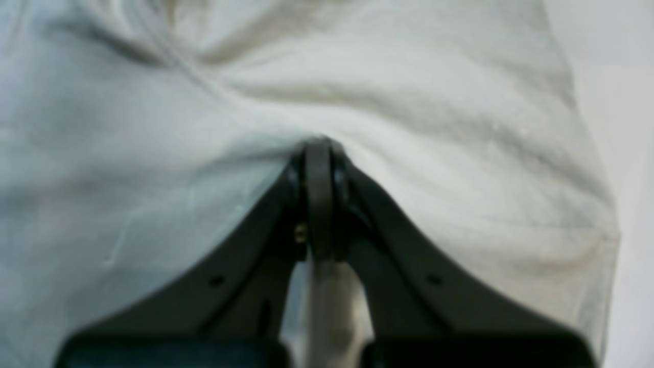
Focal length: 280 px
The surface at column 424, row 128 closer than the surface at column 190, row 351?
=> no
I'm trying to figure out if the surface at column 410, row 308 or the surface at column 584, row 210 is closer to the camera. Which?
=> the surface at column 410, row 308
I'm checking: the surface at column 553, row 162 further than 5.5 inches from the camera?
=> no
